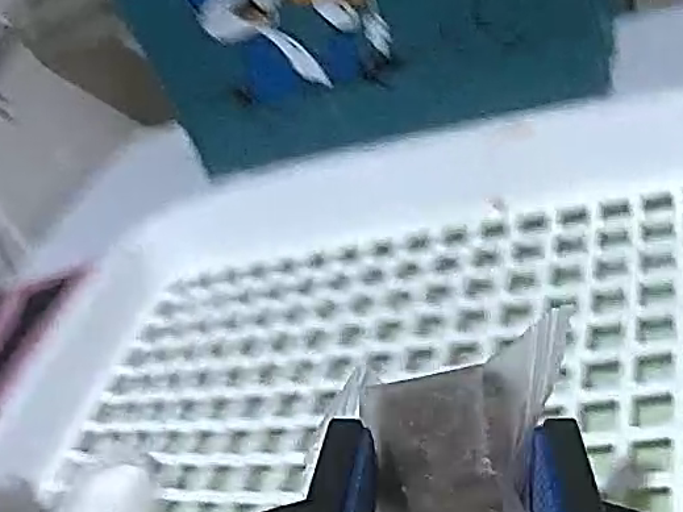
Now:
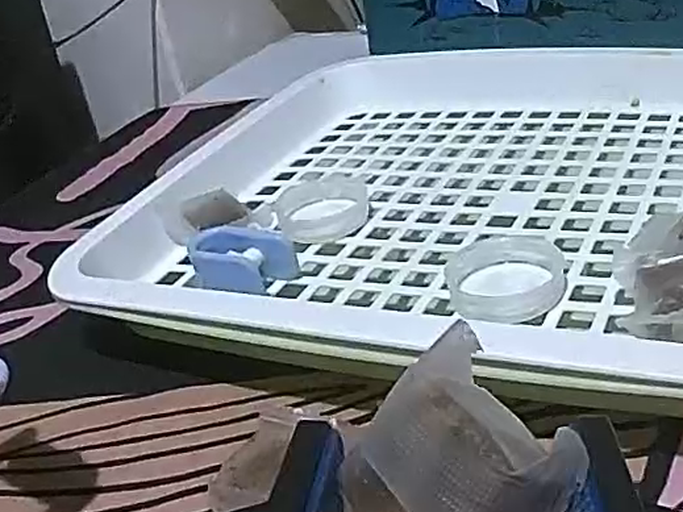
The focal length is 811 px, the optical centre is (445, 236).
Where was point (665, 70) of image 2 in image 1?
[527, 149]
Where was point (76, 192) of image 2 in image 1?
out of view
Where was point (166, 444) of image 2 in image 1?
out of view
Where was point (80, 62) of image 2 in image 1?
out of view
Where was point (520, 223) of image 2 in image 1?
hidden
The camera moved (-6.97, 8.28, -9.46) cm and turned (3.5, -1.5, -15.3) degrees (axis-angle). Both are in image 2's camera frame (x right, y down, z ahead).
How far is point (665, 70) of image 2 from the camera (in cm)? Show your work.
Same point in image 1: (527, 149)
Lens distortion: too large to triangulate
Depth: about 40.3 cm
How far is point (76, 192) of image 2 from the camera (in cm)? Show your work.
Same point in image 1: out of view, so can't triangulate
Depth: about 46.6 cm
